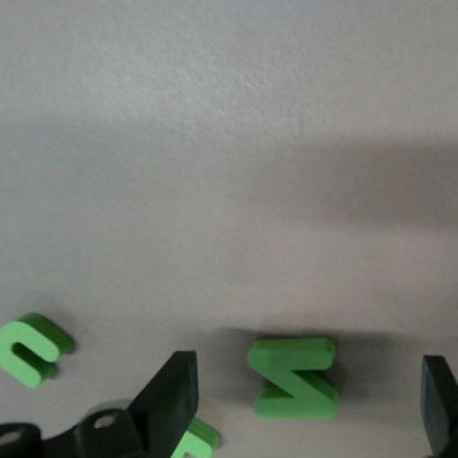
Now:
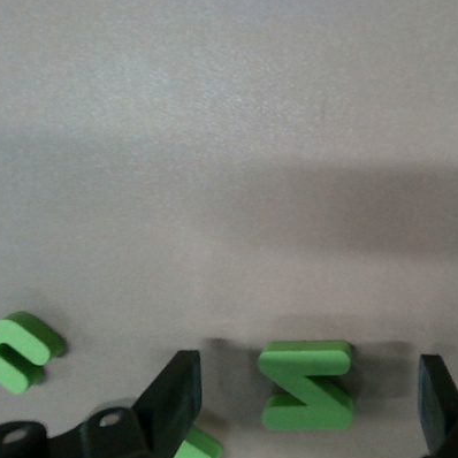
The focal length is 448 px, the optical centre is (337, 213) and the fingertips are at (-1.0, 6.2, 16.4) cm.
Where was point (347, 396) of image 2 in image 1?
[332, 388]
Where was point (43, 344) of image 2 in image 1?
[52, 343]
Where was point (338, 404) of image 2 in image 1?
[323, 396]
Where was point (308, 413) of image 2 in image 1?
[296, 404]
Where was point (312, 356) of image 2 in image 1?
[298, 352]
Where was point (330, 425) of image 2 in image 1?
[316, 415]
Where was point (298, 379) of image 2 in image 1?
[285, 373]
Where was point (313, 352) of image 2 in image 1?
[299, 349]
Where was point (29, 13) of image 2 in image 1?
[33, 6]
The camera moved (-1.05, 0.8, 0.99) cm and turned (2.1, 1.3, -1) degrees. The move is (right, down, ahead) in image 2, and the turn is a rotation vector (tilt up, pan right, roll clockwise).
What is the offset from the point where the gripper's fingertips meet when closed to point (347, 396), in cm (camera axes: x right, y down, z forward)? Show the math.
Same point in image 1: (332, 388)
Lens distortion: small
Corrected for the turn = (332, 388) rotated by (-2.1, -1.3, 1) degrees = (318, 407)
Disparity in x = 318 - 347 = -29 px
Pixels from centre = 318 - 337 = -19 px
Depth = (focal length · move right - pixels from centre · move ahead) / disparity = (448 · (-1.05) - (-19) · 0.99) / (-29) = (-470.4 - (-18.81)) / (-29) = -451.59 / (-29) = 15.6 cm
Right of the camera = (x - centre x) · depth / focal length = (347 - 337) · 15.6 / 448 = 0.3 cm
Down from the camera = (y - centre y) · depth / focal length = (396 - 213) · 15.6 / 448 = 6.4 cm
From the fingertips = (right, down, depth) - fingertips = (0.3, 6.4, 15.6) - (-1.0, 6.2, 16.4) = (1.3, 0.2, -0.8) cm
Between the fingers? yes
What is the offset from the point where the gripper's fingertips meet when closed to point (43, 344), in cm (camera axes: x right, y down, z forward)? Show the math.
Same point in image 1: (52, 343)
Lens distortion: small
Corrected for the turn = (52, 343) rotated by (-2.1, -1.3, 1) degrees = (32, 358)
Disparity in y = 358 - 344 = 14 px
Pixels from centre = 358 - 213 = 145 px
Depth = (focal length · move down - pixels from centre · move ahead) / disparity = (448 · 0.8 - 145 · 0.99) / 14 = (358.4 - 143.55) / 14 = 214.85 / 14 = 15.3 cm
Right of the camera ≈ -10.2 cm
Down from the camera ≈ 4.6 cm
From the fingertips = (right, down, depth) - fingertips = (-10.2, 4.6, 15.3) - (-1.0, 6.2, 16.4) = (-9.2, -1.6, -1.1) cm
Between the fingers? no
